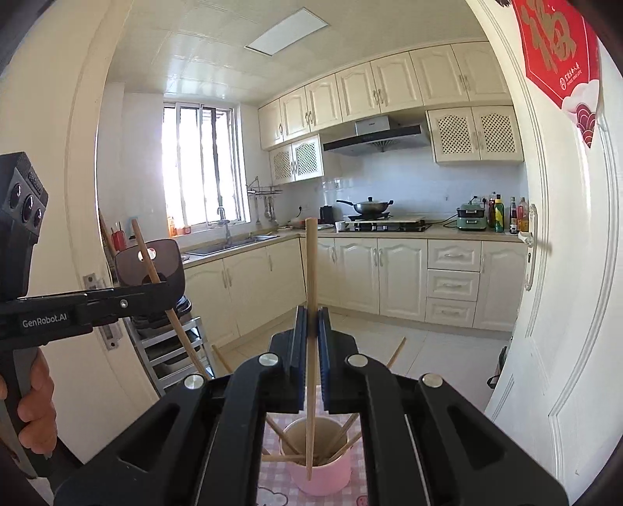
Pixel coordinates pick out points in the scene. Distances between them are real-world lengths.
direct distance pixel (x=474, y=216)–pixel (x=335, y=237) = 1160 millimeters
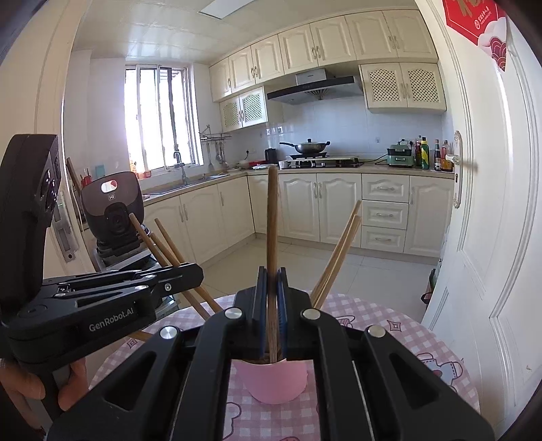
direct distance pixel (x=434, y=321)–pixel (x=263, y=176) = 1896 millimeters
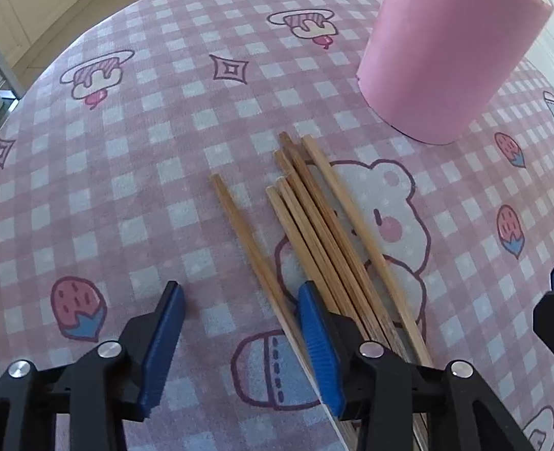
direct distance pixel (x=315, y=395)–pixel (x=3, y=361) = 142 millimeters
